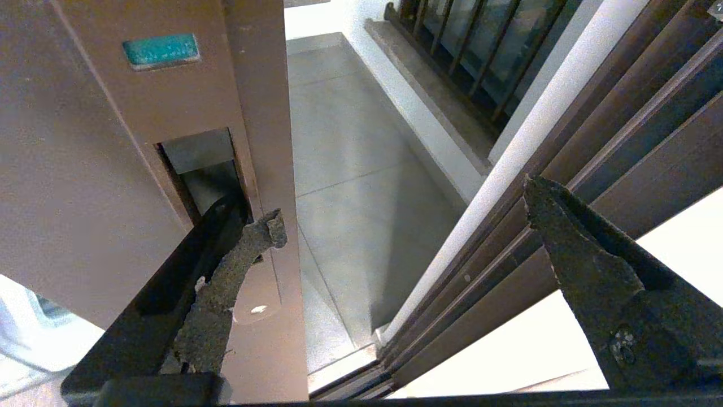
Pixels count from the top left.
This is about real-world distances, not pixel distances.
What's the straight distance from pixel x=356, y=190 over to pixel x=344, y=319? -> They're about 39.6 centimetres apart.
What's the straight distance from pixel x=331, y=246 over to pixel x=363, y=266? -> They're about 10.9 centimetres apart.
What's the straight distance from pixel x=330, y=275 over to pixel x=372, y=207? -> They're about 25.5 centimetres apart.
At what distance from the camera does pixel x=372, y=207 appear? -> About 114.2 centimetres.
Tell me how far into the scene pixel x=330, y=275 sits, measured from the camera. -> That's 102.4 centimetres.
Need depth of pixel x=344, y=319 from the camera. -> It's about 97.6 centimetres away.
